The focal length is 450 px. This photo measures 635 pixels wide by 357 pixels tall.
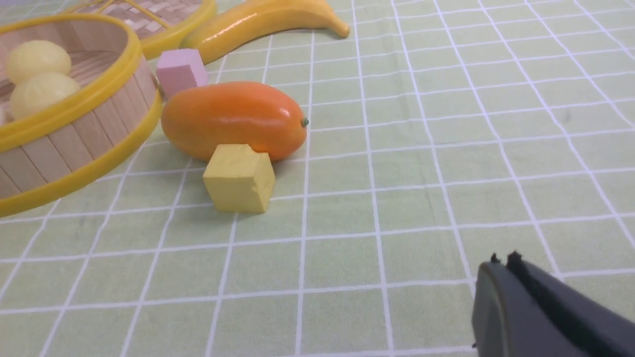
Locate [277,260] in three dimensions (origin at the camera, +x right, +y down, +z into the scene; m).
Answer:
(-0.031, 0.046, 0.279)

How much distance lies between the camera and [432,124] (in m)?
0.36

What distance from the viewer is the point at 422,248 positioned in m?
0.27

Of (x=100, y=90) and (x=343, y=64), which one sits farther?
(x=343, y=64)

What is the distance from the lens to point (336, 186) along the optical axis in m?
0.32

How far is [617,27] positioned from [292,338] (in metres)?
0.42

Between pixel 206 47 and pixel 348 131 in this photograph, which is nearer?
pixel 348 131

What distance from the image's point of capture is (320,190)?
32.0 cm

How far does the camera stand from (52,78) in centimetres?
36.1

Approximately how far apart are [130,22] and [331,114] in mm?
289

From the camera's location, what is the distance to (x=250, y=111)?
12.31 inches

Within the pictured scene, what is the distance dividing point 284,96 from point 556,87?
0.742ft

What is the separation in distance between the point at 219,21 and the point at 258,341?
36.4 cm

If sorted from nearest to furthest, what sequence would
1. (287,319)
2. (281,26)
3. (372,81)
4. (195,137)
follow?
1. (287,319)
2. (195,137)
3. (372,81)
4. (281,26)

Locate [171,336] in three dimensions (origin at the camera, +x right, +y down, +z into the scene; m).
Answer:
(-0.086, 0.083, 0.250)

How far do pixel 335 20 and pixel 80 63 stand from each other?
26.5cm

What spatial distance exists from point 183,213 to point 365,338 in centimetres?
16.1

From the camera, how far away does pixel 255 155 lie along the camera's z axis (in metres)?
0.30

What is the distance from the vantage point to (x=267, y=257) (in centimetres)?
28.2

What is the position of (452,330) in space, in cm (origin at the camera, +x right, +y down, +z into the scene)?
(6.4, 7.4, 23.1)

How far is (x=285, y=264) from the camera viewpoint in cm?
27.6

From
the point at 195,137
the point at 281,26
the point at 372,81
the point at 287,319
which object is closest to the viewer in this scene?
the point at 287,319

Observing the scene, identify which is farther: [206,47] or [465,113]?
[206,47]
